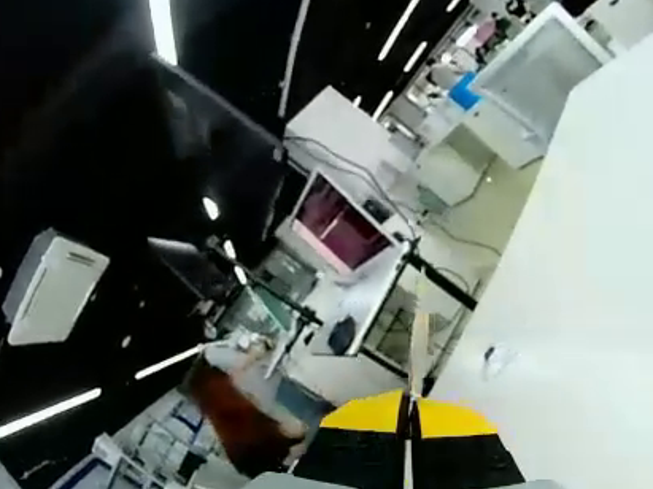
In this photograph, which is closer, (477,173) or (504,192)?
(504,192)

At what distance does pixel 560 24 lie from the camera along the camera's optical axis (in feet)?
2.121

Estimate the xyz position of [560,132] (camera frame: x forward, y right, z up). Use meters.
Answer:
(0.634, 0.547, 0.278)

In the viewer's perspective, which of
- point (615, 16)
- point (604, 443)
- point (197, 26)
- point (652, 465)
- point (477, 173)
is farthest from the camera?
point (477, 173)

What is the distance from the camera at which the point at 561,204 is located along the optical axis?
18.11 inches

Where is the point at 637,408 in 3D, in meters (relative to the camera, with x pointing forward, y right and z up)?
(0.154, 0.234, -0.136)

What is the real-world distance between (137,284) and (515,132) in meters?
4.305

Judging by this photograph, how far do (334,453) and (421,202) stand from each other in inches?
174.53

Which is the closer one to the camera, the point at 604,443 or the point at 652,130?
the point at 604,443

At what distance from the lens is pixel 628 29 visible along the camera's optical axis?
1.013 metres

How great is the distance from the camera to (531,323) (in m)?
0.363

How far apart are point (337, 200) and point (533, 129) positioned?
2.705 feet

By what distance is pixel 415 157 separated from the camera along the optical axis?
12.326 ft

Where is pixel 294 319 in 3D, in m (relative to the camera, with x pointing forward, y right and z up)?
(1.515, -0.152, -0.341)

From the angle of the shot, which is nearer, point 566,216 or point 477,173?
point 566,216

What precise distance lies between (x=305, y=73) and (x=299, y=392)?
382.8 centimetres

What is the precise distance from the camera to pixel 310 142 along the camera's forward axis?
4618 mm

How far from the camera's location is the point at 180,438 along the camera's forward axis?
4.435 m

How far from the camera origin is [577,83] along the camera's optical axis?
763 millimetres

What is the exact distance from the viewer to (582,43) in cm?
65.4

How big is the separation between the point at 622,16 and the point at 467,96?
1.565 meters

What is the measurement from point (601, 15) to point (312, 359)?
2580 mm

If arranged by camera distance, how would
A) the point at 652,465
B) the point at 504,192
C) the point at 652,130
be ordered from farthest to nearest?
the point at 504,192
the point at 652,130
the point at 652,465
